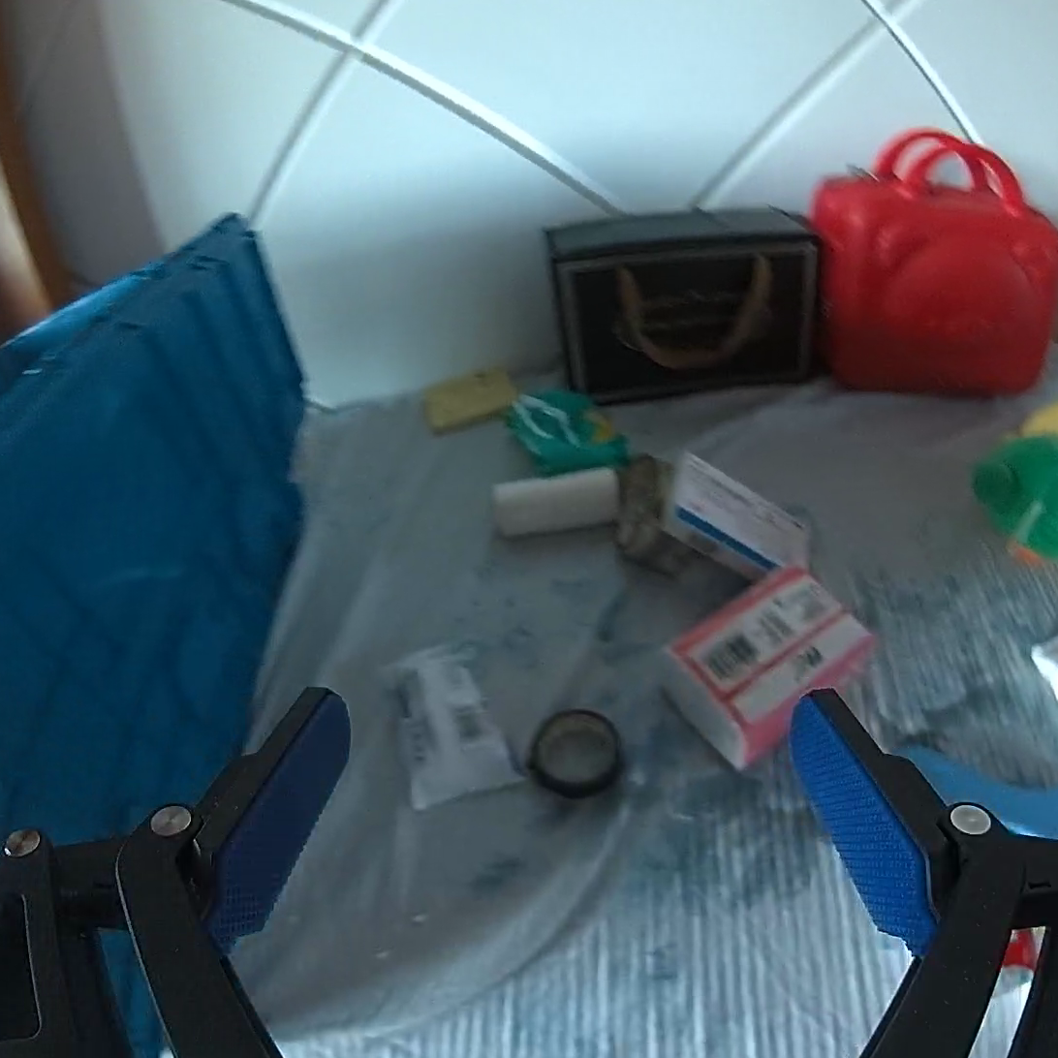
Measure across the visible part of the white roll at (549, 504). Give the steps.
Actual size ≈ 10.4 cm
Edge pixels: (493, 513), (619, 495)
Size in pixels = sqrt((619 - 493)^2 + (513 - 495)^2) = 127 px
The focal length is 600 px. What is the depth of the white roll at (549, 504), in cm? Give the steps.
Depth = focal length * actual size / size in pixels = 600 * 10.4 / 127 = 49.1 cm
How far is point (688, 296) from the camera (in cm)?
55.4
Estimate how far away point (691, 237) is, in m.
0.528
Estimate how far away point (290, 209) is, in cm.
56.0
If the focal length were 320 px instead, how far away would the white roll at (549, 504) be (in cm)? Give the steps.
Depth = focal length * actual size / size in pixels = 320 * 10.4 / 127 = 26.2 cm
